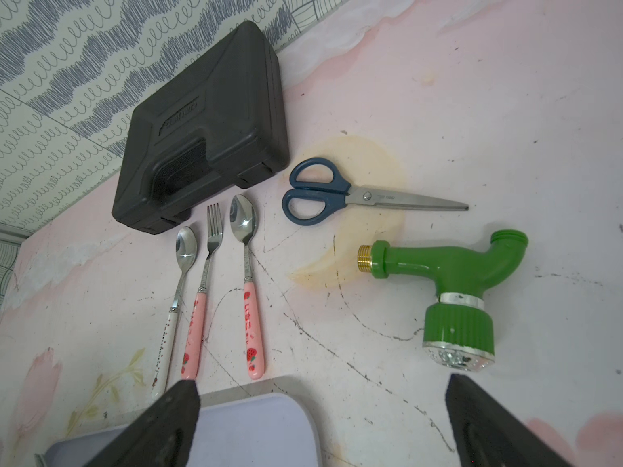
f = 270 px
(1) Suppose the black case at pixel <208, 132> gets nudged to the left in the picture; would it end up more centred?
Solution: No
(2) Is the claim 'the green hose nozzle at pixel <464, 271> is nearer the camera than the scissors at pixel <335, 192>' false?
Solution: No
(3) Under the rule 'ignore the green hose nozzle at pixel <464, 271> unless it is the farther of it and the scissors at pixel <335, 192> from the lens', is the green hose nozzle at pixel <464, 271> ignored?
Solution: Yes
